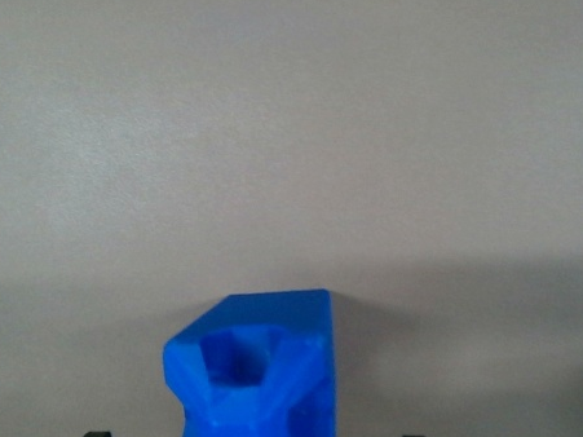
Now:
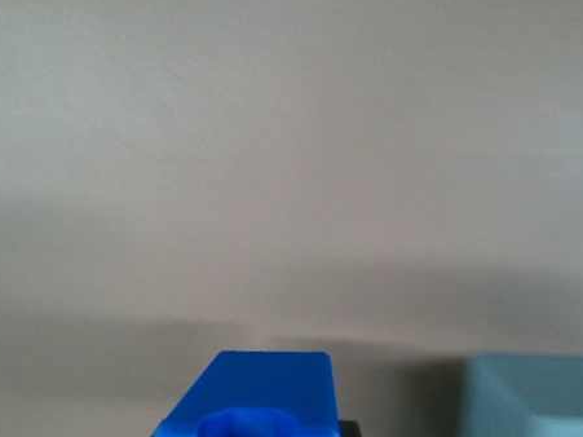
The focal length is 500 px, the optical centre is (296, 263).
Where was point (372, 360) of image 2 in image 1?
out of view
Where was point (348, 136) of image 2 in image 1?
[546, 83]
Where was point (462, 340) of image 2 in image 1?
out of view
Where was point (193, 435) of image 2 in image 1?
on the gripper
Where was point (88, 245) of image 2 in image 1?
[239, 284]
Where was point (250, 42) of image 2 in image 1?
out of view
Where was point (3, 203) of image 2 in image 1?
[130, 252]
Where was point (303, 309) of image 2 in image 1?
[523, 317]
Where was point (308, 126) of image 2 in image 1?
[492, 81]
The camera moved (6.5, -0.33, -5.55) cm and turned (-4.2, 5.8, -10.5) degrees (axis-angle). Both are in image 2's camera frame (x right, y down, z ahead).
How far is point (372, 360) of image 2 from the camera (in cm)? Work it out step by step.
In image 1: out of view, so can't triangulate
Depth by eye: about 27.6 cm
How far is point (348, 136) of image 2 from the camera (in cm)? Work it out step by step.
In image 1: (546, 83)
Lens distortion: small
Without the rotation = (546, 83) rotated by (4.2, -5.8, 10.5) degrees = (522, 94)
Parallax in x = 522 - 348 = 174 px
Pixels from centre = 522 - 296 = 226 px
Depth = (focal length * move right - pixels from centre * move ahead) / parallax = (500 * 6.5 - 226 * (-5.55)) / 174 = (3250 - (-1254.3)) / 174 = 4504.3 / 174 = 25.9 cm
